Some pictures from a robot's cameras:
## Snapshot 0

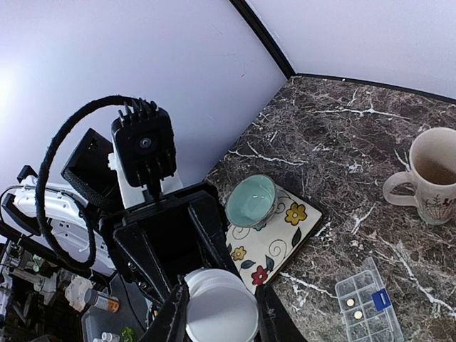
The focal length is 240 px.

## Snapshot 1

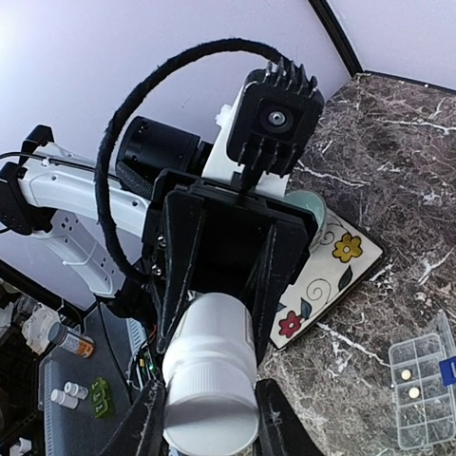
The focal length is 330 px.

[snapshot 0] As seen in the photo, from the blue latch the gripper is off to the left.
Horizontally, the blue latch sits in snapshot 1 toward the right.
